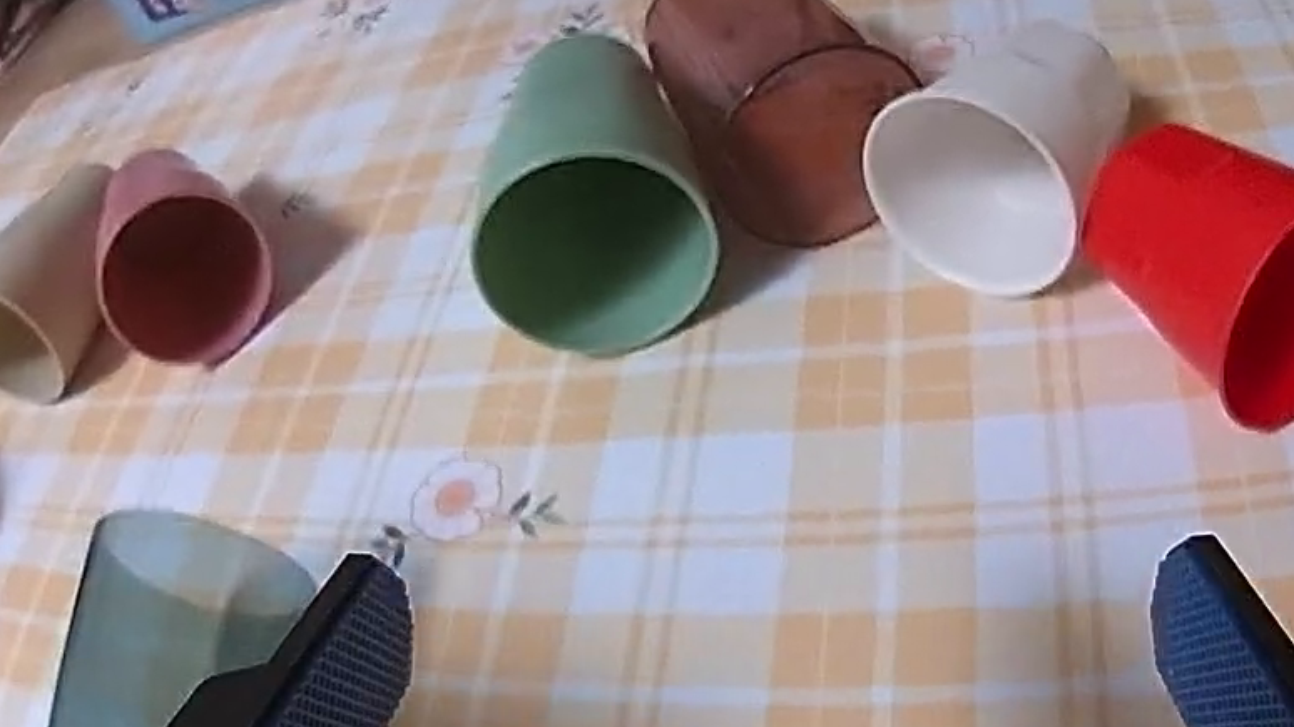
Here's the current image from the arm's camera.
Measure the width of the white cup at (978,172) from the image. I need it in inches. Reply in plain English.
=> Around 2.3 inches, I'd say.
Which is the far one, the red cup at (1268,248) or the white cup at (978,172)? Reply in plain English.
=> The white cup, by depth.
